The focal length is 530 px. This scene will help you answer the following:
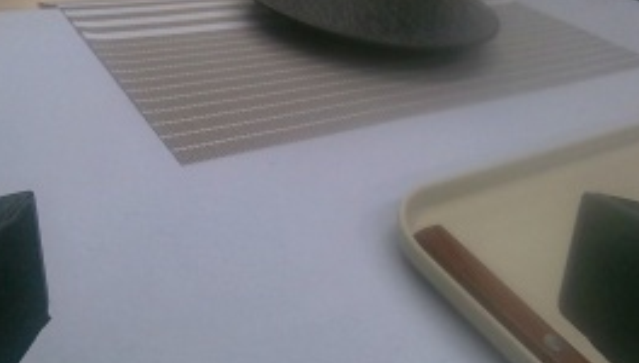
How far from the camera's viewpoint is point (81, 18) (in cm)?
36.1

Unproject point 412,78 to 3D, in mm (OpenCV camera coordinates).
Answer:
(63, -71, 381)

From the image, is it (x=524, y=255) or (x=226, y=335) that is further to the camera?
(x=524, y=255)

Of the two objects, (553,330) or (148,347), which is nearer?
(148,347)

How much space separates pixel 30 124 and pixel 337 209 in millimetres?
158

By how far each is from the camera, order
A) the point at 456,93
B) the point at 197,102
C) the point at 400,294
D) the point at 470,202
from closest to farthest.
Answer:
the point at 400,294
the point at 470,202
the point at 197,102
the point at 456,93

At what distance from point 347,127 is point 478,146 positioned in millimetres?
77

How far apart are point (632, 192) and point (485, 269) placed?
0.144 meters

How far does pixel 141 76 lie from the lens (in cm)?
30.9

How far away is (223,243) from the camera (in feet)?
0.695

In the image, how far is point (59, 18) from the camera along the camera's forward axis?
1.164 ft

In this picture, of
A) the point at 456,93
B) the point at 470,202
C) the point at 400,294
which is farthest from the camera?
the point at 456,93

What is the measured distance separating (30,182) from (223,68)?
0.157m

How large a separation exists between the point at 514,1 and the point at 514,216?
413 mm

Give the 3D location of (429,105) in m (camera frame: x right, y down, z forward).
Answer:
(0.069, -0.049, 0.354)

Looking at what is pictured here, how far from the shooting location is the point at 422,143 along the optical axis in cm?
31.2

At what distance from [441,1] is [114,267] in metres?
0.396

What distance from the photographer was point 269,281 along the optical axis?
20.0cm

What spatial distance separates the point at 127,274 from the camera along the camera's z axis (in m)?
0.187

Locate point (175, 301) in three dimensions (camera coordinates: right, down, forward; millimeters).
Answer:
(-52, 43, 183)

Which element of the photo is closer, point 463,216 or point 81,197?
point 81,197

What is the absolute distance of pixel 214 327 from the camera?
0.583ft

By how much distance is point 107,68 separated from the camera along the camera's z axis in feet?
1.013
